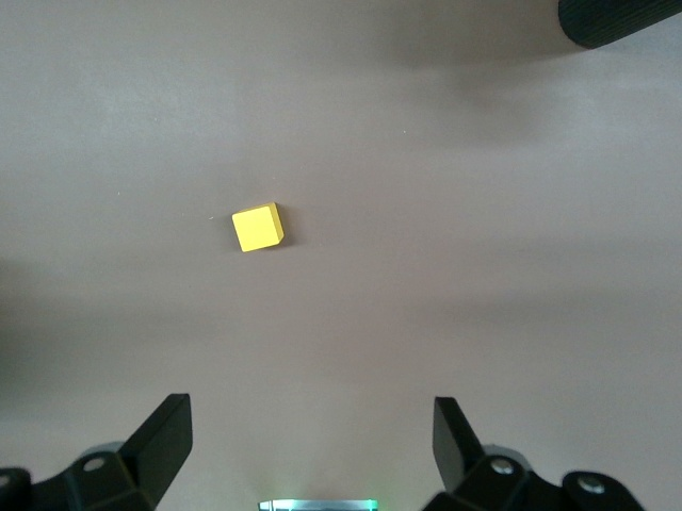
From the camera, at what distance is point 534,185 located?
544 mm

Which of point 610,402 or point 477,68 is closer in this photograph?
point 477,68

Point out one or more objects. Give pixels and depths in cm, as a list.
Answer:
- block [258,228]: 51.4 cm

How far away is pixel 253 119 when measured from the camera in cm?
53.2

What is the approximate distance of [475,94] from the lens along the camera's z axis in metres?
0.519

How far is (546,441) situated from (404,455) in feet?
0.726

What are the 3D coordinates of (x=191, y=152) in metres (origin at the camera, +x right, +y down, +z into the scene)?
(-0.202, -0.138, 0.544)

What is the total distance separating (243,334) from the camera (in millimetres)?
606

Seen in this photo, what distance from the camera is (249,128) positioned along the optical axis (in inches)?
21.06

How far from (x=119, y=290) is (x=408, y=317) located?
41.9 cm

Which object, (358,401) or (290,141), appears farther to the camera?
(358,401)

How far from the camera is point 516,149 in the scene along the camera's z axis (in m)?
0.534

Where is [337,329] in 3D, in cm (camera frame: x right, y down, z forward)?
(-0.9, 10.5, 60.0)

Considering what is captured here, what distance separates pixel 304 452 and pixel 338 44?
59.7 cm

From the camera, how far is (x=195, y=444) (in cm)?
65.4

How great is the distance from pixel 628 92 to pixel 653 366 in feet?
1.289

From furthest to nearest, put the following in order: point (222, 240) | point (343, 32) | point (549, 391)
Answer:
point (549, 391), point (222, 240), point (343, 32)

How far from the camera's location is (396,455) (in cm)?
64.9
